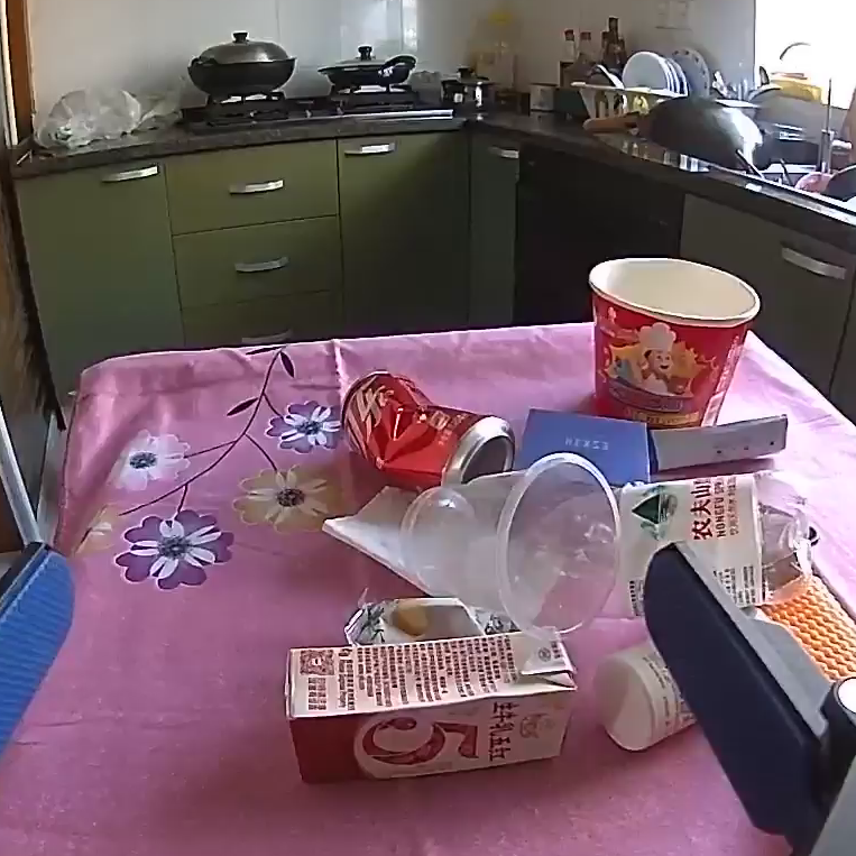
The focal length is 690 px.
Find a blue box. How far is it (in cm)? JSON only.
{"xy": [615, 447], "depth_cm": 38.2}
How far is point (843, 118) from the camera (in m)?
1.211
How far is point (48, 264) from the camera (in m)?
1.691
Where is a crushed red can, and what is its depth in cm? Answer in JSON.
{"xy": [415, 441], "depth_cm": 41.4}
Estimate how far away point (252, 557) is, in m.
0.392
